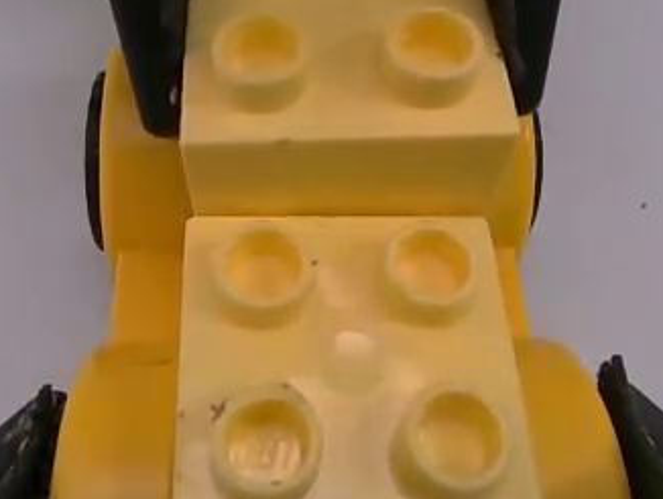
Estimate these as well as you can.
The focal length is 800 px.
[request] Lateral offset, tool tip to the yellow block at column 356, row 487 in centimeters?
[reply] right: 0.4 centimeters
